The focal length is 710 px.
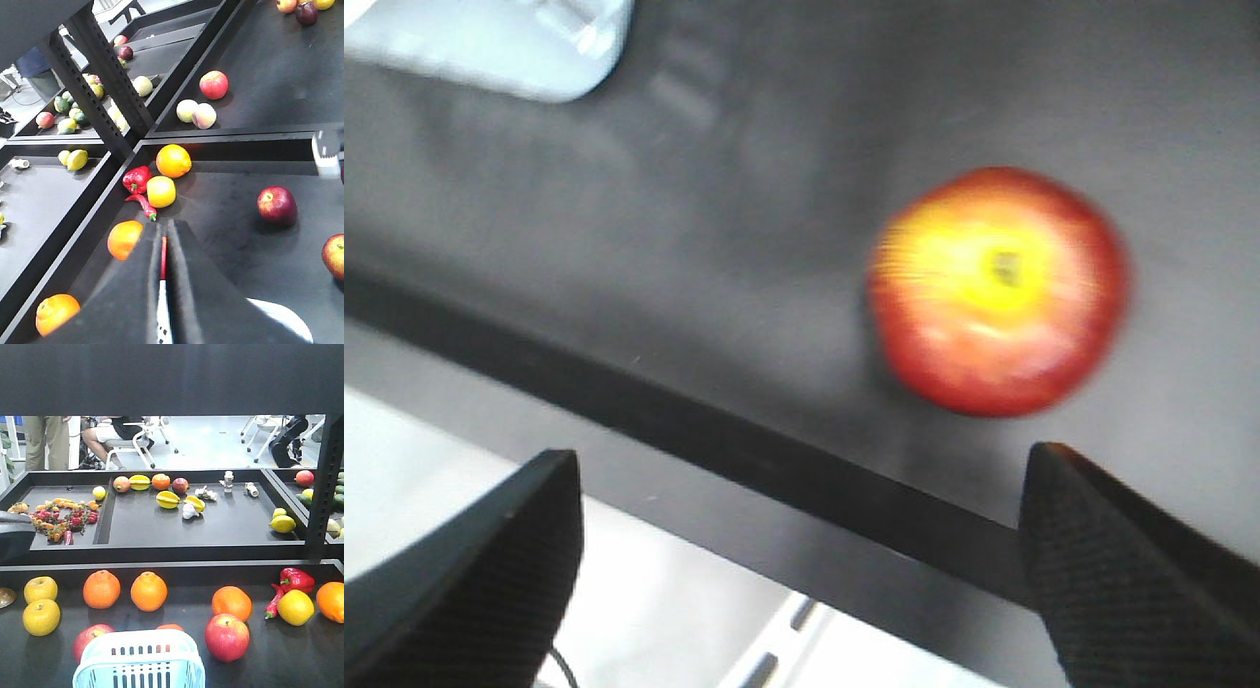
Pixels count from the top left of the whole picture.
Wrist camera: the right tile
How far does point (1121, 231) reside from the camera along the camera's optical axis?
23.9 centimetres

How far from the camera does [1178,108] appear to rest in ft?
0.77

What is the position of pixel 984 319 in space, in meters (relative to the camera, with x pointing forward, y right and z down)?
(0.198, 0.050, 0.000)

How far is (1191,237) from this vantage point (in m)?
0.23

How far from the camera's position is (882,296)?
21.6cm

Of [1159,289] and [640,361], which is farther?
[640,361]

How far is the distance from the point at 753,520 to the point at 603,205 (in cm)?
14.5

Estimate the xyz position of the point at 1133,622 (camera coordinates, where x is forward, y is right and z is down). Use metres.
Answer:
(0.087, 0.040, 0.037)

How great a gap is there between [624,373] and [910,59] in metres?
0.16

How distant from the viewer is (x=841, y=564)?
0.672 ft

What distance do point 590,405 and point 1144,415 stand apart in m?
0.18

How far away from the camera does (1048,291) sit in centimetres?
19.3

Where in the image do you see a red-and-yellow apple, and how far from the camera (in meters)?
(999, 291), 0.197 meters

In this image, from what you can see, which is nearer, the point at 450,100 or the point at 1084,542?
the point at 1084,542

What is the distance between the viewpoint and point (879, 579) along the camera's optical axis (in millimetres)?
204

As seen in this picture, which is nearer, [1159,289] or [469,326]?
[1159,289]

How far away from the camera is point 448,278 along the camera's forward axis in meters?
0.30

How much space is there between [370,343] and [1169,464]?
0.887 ft
